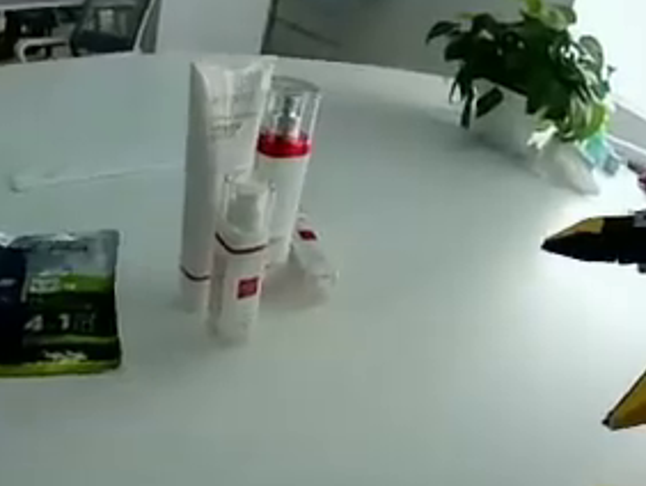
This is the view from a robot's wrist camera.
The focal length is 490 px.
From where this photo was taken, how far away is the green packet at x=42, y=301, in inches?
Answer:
12.4 in.
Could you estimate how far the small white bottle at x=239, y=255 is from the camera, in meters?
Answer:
0.291 m.
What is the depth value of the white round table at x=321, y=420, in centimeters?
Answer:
29.2 cm.
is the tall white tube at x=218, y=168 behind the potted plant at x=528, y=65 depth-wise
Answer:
No.
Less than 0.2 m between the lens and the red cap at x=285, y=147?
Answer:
No.
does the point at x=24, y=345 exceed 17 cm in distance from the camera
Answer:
Yes.
